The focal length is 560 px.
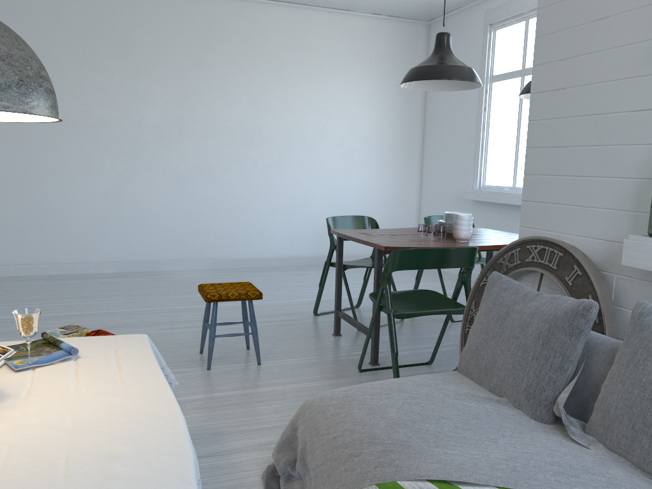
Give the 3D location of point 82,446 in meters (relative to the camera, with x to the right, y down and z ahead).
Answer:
(-0.65, 0.51, 1.51)

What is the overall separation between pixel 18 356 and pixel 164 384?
2.11 ft

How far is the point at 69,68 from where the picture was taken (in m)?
6.96

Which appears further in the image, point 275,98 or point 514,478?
point 275,98

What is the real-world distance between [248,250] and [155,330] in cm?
325

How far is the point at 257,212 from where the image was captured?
8.07m

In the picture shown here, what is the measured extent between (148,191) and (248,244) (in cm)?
153

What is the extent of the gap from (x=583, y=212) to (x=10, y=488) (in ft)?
8.59

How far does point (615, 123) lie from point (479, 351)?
1235 millimetres

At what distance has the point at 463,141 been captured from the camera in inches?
307

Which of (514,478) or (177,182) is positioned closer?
(514,478)

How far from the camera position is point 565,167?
9.56ft

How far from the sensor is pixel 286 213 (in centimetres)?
822

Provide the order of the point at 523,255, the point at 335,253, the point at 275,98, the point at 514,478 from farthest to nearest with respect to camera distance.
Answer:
the point at 335,253 > the point at 275,98 > the point at 523,255 > the point at 514,478

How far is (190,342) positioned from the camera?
468 centimetres

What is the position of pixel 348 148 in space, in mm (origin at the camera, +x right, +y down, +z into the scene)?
(336, -1579, 8401)

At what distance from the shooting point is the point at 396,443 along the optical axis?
1994 mm

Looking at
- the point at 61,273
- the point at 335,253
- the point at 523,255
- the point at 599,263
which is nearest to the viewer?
the point at 599,263

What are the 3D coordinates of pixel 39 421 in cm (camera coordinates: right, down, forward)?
(-84, 49, 165)

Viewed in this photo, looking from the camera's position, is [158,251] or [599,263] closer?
[599,263]

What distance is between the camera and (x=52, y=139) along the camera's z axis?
7015mm

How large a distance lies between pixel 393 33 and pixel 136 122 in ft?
12.9

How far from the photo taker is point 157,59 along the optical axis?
7.29 meters
